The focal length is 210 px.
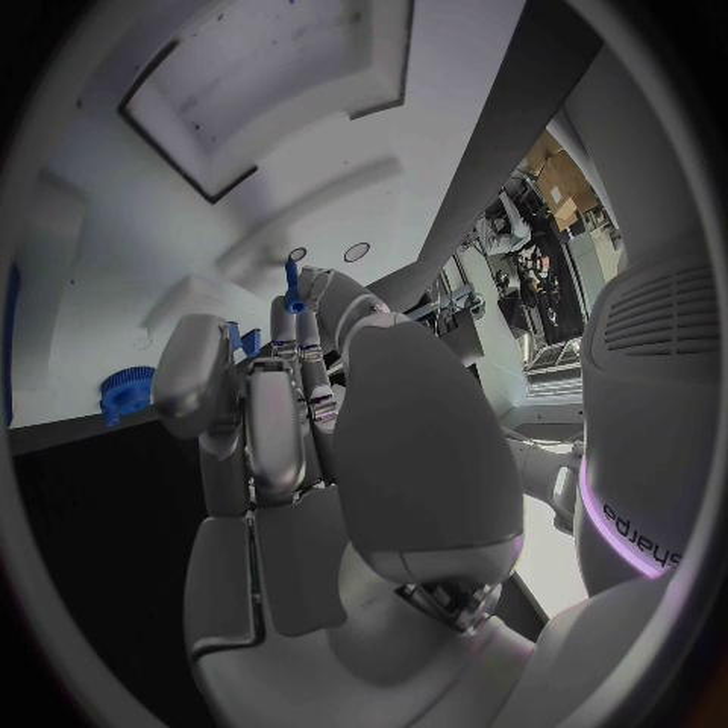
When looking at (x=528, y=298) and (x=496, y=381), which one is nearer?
(x=528, y=298)

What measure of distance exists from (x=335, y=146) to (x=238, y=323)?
136mm

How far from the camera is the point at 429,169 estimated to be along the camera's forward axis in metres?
0.103

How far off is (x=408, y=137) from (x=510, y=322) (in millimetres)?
3455

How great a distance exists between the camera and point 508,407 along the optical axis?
2930 mm

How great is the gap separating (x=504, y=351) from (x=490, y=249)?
4.671 feet

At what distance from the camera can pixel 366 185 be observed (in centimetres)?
9.2

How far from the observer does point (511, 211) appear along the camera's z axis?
1687 mm

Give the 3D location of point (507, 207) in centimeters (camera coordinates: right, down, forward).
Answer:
(171.1, -144.1, 171.7)

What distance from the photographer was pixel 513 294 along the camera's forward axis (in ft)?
8.227

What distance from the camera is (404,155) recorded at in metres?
0.087

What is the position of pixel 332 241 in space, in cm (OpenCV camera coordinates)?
(-1.7, -6.4, 12.6)

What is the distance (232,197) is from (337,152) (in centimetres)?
4.8

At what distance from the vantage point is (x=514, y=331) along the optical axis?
8.828 feet

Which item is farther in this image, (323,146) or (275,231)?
(275,231)

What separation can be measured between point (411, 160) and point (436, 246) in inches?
6.68

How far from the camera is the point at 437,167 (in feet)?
0.341

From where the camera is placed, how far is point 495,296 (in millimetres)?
2689

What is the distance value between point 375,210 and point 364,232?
2.0 centimetres

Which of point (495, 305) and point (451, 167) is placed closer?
point (451, 167)

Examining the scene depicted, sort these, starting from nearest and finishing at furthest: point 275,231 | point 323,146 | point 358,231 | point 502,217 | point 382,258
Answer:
point 323,146 < point 275,231 < point 358,231 < point 382,258 < point 502,217

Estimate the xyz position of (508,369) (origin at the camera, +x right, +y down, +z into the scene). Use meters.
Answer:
(2.482, 0.081, 2.839)

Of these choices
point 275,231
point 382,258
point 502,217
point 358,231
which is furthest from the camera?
point 502,217
